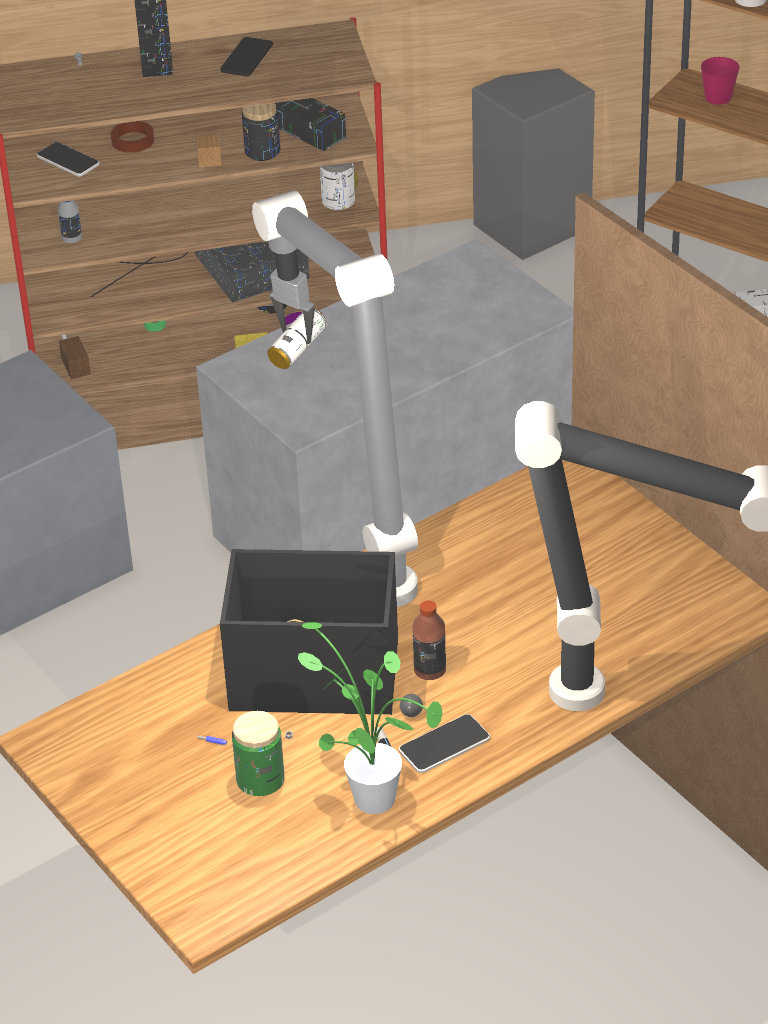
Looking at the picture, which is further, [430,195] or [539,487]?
[430,195]

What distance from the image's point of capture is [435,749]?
4611mm

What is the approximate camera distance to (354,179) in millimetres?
6277

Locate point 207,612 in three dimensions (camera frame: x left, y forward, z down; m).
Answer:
(0.412, 6.000, 0.235)

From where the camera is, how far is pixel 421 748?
181.65 inches

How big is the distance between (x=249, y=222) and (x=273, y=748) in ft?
6.683

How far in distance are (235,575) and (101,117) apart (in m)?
1.573

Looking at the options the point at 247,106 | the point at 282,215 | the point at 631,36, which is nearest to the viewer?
the point at 282,215

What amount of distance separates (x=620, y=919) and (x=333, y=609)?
3.248 ft

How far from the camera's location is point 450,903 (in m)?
5.308

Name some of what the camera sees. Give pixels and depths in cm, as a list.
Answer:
- jar (258,753): 447.1 cm
- phone (444,743): 462.2 cm

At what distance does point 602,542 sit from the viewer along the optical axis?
5.031 metres

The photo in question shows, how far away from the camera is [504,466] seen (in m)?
6.082

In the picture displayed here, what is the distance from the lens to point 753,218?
6.045 metres

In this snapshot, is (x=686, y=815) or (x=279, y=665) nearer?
(x=279, y=665)

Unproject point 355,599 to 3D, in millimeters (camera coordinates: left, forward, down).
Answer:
(53, 4772, 162)

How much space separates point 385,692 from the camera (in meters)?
4.656

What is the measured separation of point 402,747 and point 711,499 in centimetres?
74.0
